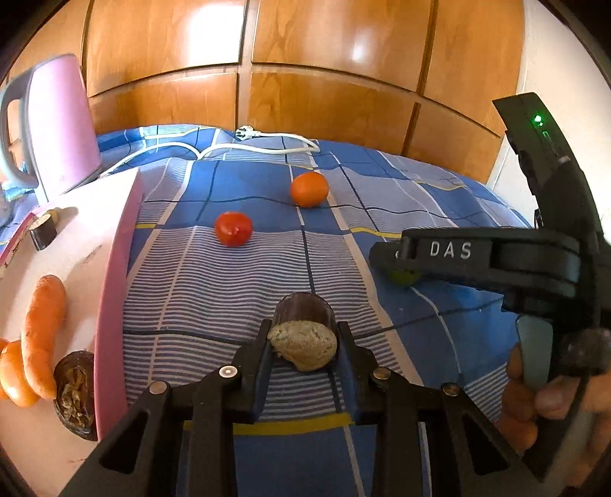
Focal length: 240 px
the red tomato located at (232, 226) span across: 29 millimeters
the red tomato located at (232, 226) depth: 165 millimeters
